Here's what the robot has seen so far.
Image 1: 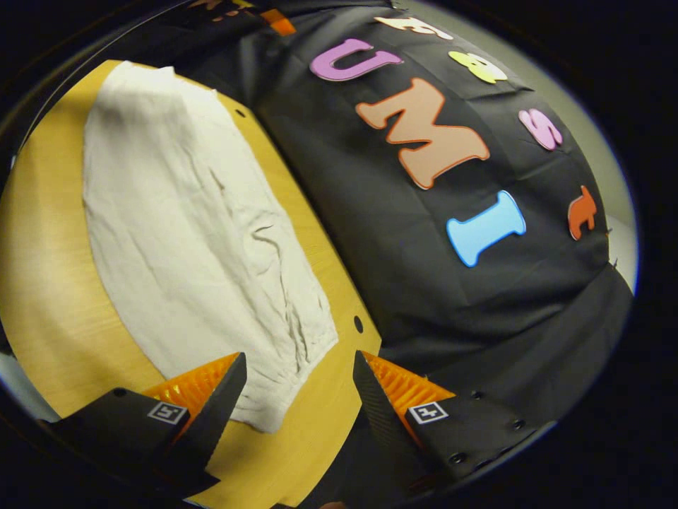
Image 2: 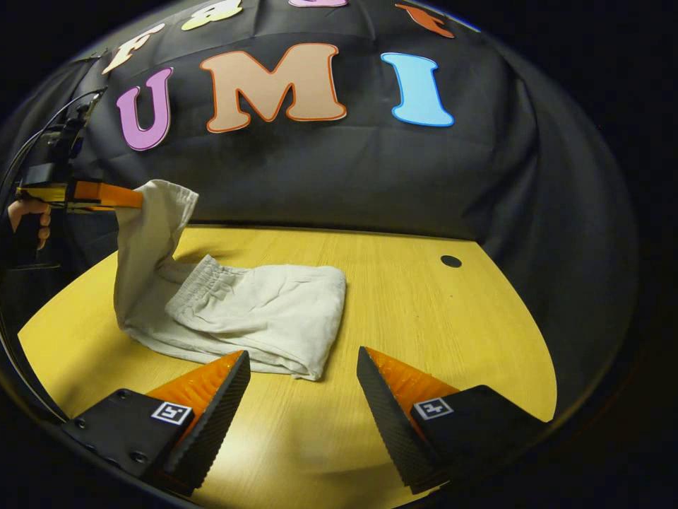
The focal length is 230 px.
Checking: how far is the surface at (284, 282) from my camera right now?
35.4 cm
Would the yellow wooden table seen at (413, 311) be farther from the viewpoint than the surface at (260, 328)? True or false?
true
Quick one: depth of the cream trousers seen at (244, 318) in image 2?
27.2 cm
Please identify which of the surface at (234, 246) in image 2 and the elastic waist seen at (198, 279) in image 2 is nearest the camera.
the elastic waist seen at (198, 279) in image 2
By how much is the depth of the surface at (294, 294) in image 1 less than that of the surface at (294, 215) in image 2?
24.1 cm
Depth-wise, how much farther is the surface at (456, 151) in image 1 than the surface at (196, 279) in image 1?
35.1 cm
